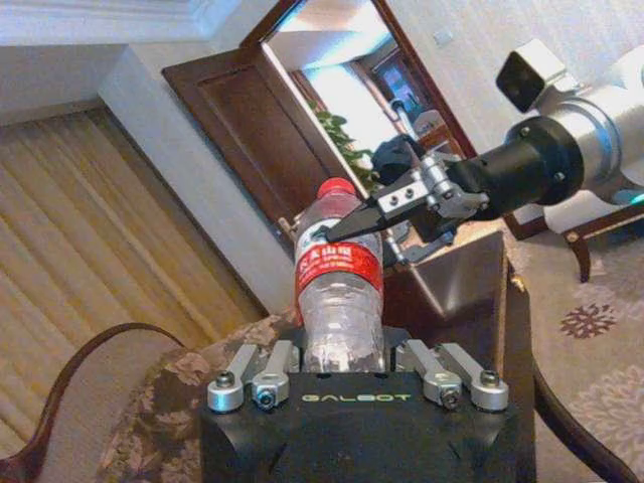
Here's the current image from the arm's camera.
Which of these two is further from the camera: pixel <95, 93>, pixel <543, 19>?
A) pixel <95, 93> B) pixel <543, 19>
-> A
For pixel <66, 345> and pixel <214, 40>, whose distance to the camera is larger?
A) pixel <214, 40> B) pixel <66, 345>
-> A
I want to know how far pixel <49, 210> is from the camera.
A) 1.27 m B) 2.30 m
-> B
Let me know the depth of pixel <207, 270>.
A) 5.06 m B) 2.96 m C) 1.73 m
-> B
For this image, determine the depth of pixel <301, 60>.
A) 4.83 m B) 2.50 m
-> A
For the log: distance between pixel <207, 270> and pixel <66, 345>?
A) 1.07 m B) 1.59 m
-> A
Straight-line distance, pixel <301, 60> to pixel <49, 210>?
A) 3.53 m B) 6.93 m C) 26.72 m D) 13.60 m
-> A
